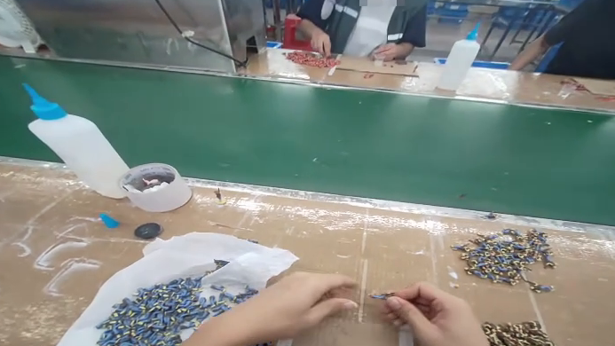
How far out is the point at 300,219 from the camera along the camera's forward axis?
0.435 metres

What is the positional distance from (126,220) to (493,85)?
1189 millimetres

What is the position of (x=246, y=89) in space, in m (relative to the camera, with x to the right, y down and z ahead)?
(-0.202, -0.361, 1.072)

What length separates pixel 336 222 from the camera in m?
0.431

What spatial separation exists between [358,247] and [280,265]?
0.124 metres

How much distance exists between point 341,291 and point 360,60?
1.115m

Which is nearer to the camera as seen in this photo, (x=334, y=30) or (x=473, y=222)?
(x=473, y=222)

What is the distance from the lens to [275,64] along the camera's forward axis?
2.761m

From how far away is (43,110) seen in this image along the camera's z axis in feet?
1.230

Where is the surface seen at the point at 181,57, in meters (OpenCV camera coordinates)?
(-0.382, -0.452, 1.008)

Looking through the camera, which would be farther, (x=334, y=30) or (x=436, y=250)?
(x=334, y=30)

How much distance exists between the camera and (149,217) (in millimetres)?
438

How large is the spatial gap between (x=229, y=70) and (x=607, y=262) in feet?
3.620

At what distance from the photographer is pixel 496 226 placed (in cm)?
42.4

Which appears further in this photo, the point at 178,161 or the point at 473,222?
the point at 178,161

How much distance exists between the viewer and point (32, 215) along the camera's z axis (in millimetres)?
441

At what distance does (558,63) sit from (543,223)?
1.411 m

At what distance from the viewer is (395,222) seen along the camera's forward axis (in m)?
0.432

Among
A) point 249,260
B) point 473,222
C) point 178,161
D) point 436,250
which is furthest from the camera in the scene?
point 178,161

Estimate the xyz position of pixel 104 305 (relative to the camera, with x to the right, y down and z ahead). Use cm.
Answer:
(-22.7, 19.6, 29.5)

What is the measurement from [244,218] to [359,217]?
181 mm

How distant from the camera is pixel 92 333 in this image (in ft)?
0.888

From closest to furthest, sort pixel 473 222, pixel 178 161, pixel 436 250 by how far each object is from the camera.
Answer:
pixel 436 250, pixel 473 222, pixel 178 161
